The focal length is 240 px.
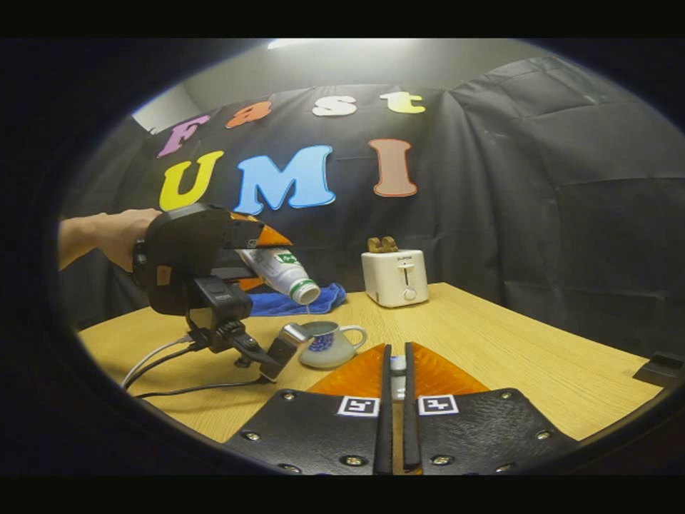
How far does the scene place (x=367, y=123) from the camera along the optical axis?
76.4 centimetres

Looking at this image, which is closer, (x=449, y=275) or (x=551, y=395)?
(x=551, y=395)

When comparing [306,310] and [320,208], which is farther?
[320,208]

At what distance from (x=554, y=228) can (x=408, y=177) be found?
1.648ft

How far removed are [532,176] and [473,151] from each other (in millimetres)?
256

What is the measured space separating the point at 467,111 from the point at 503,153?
1.000 feet

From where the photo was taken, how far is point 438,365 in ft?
0.323

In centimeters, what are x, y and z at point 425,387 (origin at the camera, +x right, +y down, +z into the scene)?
(3.3, 6.1, 7.8)

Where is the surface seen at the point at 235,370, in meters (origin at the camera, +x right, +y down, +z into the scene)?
(-0.158, 0.170, 0.266)

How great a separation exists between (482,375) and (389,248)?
44.2 cm

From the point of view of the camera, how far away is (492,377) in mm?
172

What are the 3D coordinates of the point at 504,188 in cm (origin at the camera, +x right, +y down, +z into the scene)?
(48.1, -25.5, 56.7)

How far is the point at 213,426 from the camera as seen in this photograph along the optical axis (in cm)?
13.8

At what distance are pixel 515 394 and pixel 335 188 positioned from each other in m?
0.749

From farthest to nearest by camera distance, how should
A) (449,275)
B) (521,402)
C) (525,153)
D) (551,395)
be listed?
(449,275), (525,153), (551,395), (521,402)

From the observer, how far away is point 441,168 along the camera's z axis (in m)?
0.734

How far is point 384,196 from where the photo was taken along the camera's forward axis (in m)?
0.739

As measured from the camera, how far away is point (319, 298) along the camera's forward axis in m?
0.591

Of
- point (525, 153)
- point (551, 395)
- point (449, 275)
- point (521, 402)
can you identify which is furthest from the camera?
point (449, 275)

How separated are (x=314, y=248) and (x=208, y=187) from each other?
49.6 centimetres

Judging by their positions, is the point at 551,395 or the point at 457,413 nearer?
the point at 457,413

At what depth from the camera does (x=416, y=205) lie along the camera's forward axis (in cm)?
74.5

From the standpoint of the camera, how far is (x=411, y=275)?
50.6 cm
